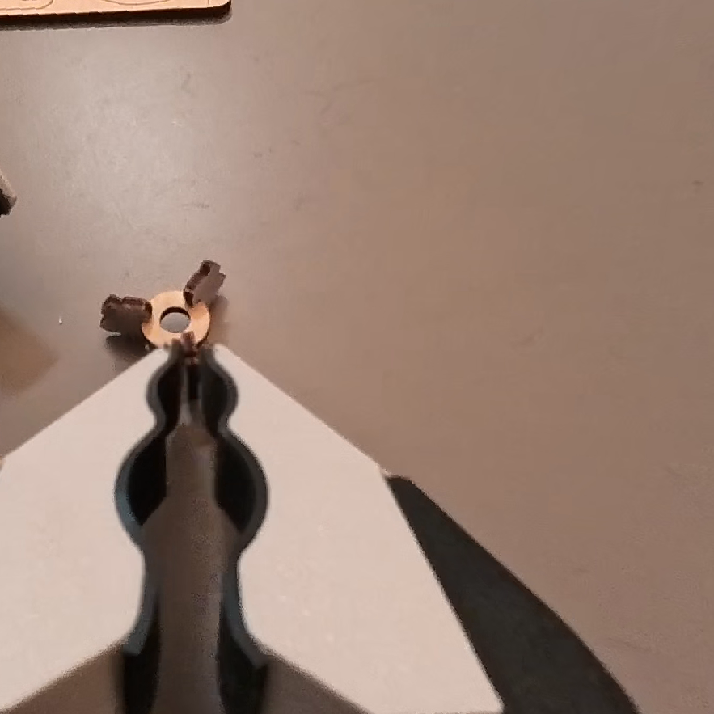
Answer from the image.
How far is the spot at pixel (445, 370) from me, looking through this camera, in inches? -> From where the picture was taken, the spot at pixel (445, 370) is about 7.0 in away.
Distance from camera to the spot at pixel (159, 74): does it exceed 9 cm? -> Yep
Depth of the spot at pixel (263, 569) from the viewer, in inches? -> The camera sees the spot at pixel (263, 569) at a depth of 3.0 in.
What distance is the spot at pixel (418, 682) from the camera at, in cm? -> Looking through the camera, the spot at pixel (418, 682) is about 6.8 cm away.
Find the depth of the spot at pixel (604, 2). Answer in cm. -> The spot at pixel (604, 2) lies at roughly 24.3 cm from the camera.
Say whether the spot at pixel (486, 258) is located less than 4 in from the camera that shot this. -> Nope
